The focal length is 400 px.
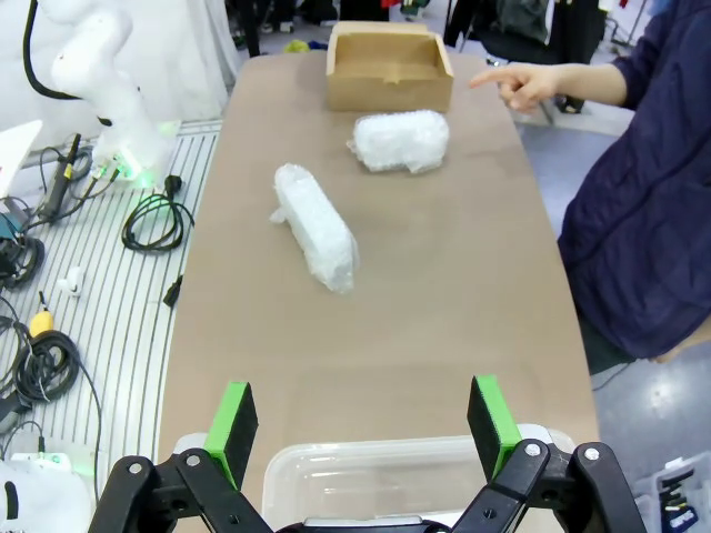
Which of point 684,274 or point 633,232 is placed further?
point 633,232

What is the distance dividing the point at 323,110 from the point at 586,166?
1.855 m

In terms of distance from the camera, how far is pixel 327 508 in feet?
1.415

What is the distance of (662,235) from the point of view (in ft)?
1.581

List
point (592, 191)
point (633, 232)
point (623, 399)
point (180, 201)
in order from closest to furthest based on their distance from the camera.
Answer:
point (633, 232) < point (592, 191) < point (180, 201) < point (623, 399)

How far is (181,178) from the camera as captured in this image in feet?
2.860

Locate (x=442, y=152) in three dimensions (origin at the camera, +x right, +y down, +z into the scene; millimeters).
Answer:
(147, -207, 657)

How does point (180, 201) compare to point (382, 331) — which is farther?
point (180, 201)

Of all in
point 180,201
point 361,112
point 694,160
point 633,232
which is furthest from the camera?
point 180,201

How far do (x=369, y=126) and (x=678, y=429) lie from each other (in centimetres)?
177.0

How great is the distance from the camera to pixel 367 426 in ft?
1.580

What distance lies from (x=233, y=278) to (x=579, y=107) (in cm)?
255.7

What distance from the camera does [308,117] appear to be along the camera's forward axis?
0.766 meters

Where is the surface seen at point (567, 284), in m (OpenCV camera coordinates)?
(0.329, 0.015, 0.575)

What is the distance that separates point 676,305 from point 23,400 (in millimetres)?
1176

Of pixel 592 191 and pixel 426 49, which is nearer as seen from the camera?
pixel 592 191

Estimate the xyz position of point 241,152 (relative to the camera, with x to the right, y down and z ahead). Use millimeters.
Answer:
(-215, -230, 721)

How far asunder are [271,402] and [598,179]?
25.55 inches

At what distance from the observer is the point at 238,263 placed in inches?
23.64

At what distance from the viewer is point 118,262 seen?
2.503ft

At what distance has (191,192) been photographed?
0.849 meters

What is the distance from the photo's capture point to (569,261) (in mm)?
723

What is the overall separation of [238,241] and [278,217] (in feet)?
0.244
